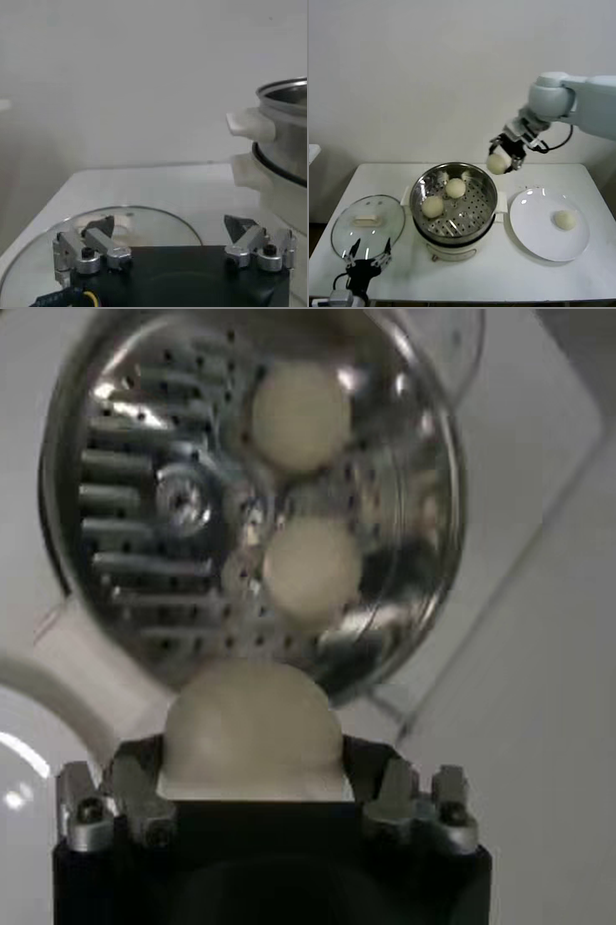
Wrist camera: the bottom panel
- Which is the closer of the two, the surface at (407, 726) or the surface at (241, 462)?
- the surface at (241, 462)
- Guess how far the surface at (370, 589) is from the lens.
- roughly 43.2 cm
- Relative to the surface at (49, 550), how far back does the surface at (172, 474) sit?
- roughly 9.1 cm
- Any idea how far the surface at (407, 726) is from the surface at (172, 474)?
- roughly 42.7 cm
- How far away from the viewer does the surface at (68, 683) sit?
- roughly 48.8 cm
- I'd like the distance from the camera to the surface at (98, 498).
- roughly 36.5 cm
